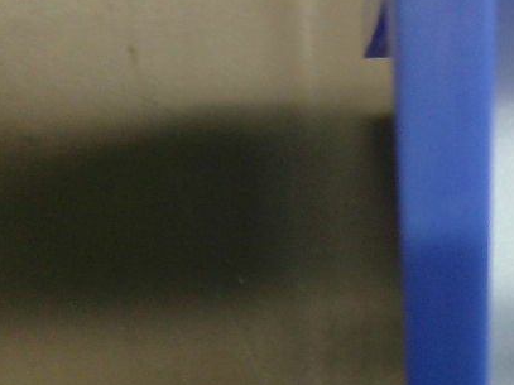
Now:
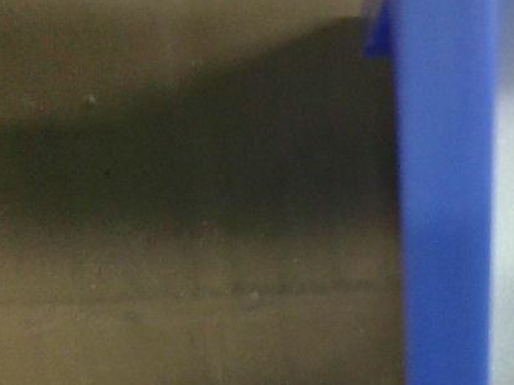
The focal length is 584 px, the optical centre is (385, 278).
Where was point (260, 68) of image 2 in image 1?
[344, 241]
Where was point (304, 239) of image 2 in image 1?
[373, 358]
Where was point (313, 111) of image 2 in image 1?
[381, 268]
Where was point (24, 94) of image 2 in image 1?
[173, 268]
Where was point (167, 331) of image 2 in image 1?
out of view
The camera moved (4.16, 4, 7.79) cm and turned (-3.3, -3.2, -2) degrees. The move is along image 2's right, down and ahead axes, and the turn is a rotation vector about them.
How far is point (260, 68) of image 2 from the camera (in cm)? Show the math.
Same point in image 1: (344, 241)
Lens distortion: small
With the camera's turn undone = (344, 241) rotated by (3.3, 3.2, 2) degrees = (378, 206)
Parallax in y = 206 − 68 = 138 px
Pixels from centre = 206 − 278 = -72 px
Depth = (focal length × move down − pixels from centre × move ahead) ÷ parallax = (584 × 4 − (-72) × 7.79) ÷ 138 = (2336 − (-560.88)) ÷ 138 = 2896.88 ÷ 138 = 21.0 cm
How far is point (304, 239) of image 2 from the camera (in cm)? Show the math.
Same point in image 1: (373, 358)
Lens distortion: small
With the camera's turn undone = (373, 358) rotated by (3.3, 3.2, 2) degrees = (403, 324)
Parallax in x = 403 − 304 = 99 px
Pixels from centre = 403 − 385 = 18 px
Depth = (focal length × move right − pixels from centre × move ahead) ÷ parallax = (584 × 4.16 − 18 × 7.79) ÷ 99 = (2429.44 − 140.22) ÷ 99 = 2289.22 ÷ 99 = 23.1 cm
